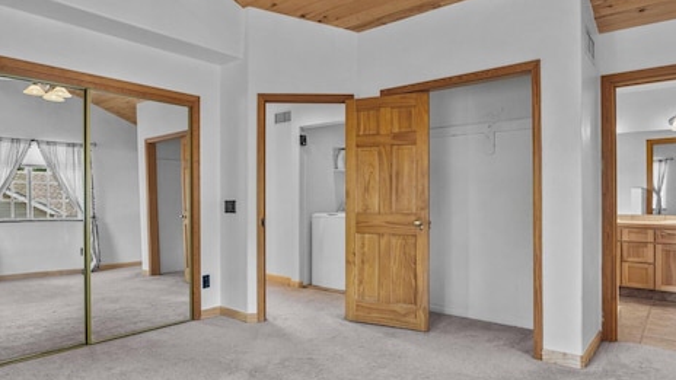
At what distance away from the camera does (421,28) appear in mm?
4058

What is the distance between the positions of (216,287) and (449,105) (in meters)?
2.80

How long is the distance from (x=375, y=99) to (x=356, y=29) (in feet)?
2.49

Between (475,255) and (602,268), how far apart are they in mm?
1001

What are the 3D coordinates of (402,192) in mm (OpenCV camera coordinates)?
(540, 25, 4040)

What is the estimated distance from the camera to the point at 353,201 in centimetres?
426

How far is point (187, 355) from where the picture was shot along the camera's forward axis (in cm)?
328

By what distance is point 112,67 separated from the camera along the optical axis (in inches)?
145

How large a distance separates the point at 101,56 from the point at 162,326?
2.27 m

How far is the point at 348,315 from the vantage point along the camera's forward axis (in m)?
4.28

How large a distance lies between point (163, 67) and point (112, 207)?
4.18ft

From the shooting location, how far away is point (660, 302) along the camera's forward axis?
5361mm

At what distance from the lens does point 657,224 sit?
5.37m

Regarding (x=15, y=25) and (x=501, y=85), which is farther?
(x=501, y=85)

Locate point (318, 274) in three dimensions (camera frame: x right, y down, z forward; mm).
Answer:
(-246, 1026, 5764)

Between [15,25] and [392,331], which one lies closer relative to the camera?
[15,25]

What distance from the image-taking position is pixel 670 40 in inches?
151

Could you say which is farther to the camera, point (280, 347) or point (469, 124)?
point (469, 124)

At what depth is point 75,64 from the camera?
3.44 metres

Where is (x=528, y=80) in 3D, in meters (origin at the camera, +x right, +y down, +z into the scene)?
(1.60, -0.92, 4.11)

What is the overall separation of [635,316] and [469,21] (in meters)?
3.27
